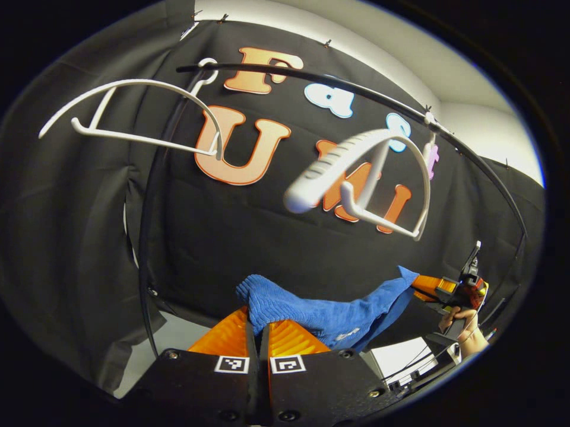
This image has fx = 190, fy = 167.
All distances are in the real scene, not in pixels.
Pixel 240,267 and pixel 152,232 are 0.436 metres apart.
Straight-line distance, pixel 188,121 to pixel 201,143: 0.118 metres.
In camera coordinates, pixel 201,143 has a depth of 0.583 metres.
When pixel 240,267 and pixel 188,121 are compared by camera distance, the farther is pixel 240,267.
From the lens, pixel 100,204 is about 0.445 metres away.
